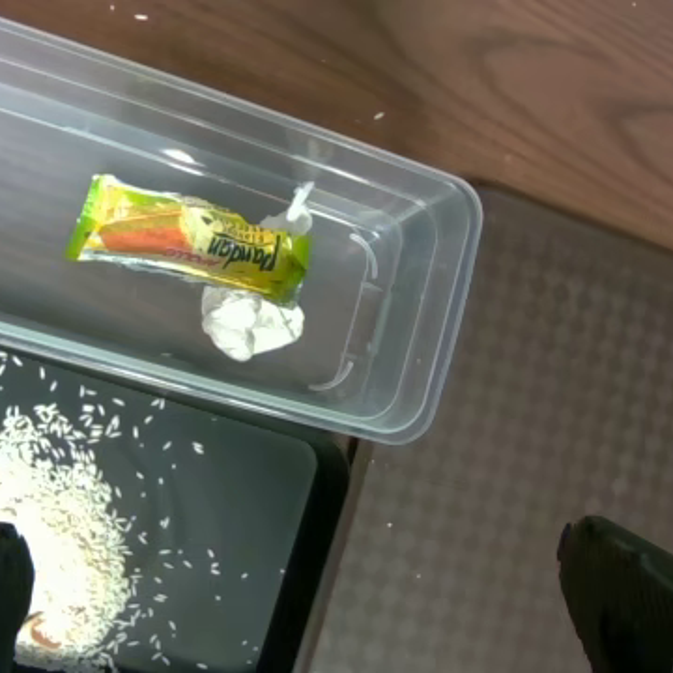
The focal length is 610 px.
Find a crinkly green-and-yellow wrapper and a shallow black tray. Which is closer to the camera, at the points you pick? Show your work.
Crinkly green-and-yellow wrapper: at (146, 230), depth ~ 33.7 cm
Shallow black tray: at (272, 470), depth ~ 37.5 cm
Compare the depths: 33.7 < 37.5
Closer to the camera: crinkly green-and-yellow wrapper
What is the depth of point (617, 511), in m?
0.414
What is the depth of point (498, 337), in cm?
40.5
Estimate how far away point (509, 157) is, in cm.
41.5
